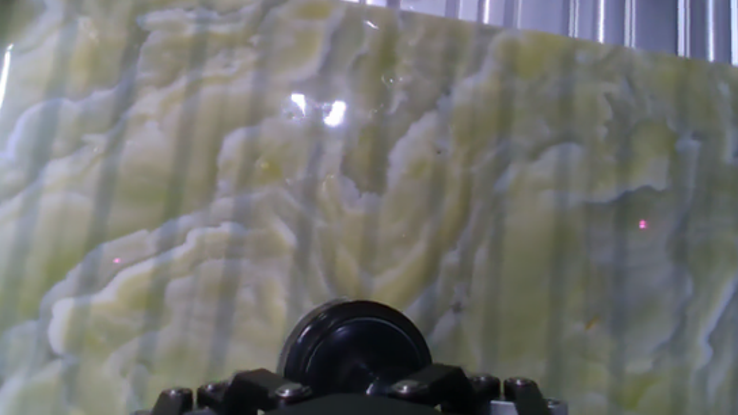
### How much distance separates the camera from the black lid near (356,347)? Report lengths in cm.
22.1cm

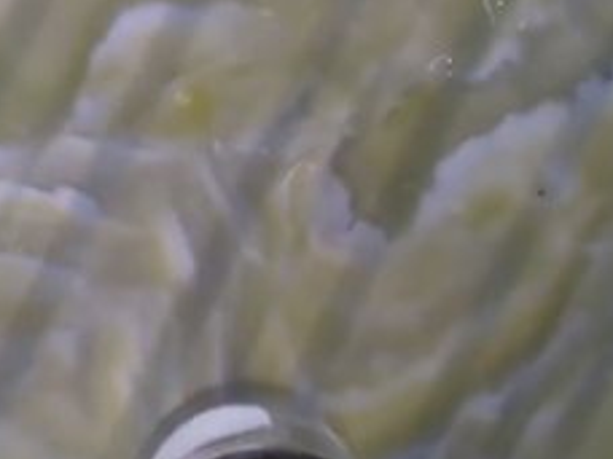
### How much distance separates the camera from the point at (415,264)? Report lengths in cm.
36.3cm

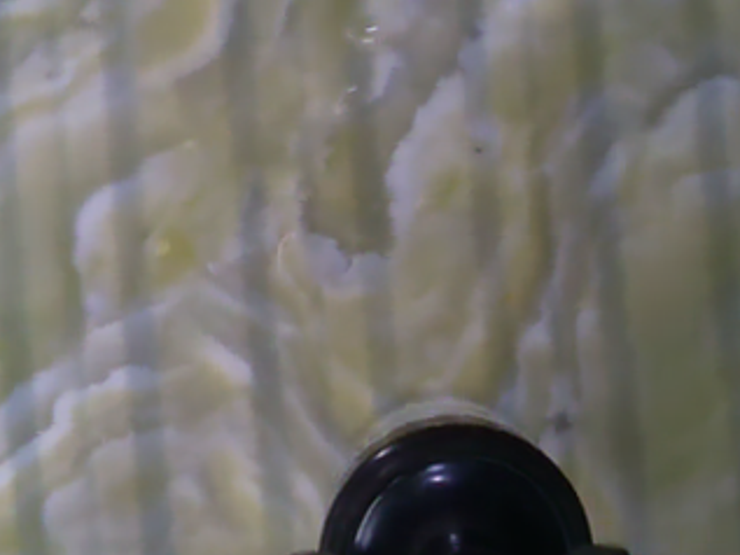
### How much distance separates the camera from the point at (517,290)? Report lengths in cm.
35.7cm

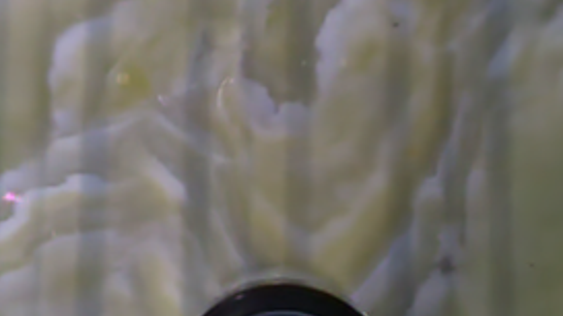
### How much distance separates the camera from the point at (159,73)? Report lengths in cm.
36.7cm

